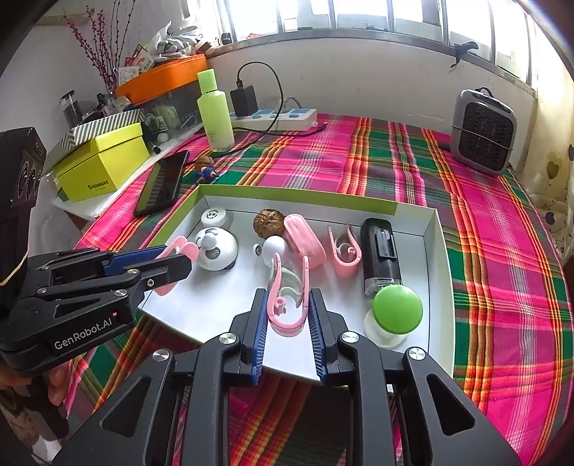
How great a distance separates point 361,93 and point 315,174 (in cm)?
35.6

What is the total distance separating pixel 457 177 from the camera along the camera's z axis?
241 millimetres

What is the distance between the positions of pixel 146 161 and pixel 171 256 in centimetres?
43.3

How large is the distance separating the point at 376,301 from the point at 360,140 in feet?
0.996

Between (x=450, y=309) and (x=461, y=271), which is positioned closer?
(x=450, y=309)

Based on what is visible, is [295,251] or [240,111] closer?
[295,251]

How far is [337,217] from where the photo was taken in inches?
7.79

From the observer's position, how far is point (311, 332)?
9.6cm

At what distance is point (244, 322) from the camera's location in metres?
0.090

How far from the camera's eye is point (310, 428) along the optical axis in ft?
0.325

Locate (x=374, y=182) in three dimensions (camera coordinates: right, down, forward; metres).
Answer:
(0.108, -0.070, 0.245)

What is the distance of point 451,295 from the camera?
0.352ft

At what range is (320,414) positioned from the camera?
4.13 inches

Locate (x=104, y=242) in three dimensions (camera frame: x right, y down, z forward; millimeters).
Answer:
(-268, 3, 247)

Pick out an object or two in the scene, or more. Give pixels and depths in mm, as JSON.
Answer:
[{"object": "tray", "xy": [297, 203], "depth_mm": 202}, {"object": "black lighter", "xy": [380, 251], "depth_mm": 151}, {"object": "walnut", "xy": [267, 222], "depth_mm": 188}]

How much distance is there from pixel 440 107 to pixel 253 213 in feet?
1.721

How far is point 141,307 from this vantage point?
16.7 centimetres

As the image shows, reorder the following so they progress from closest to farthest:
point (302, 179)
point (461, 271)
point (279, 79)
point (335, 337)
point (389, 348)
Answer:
point (335, 337), point (389, 348), point (461, 271), point (302, 179), point (279, 79)
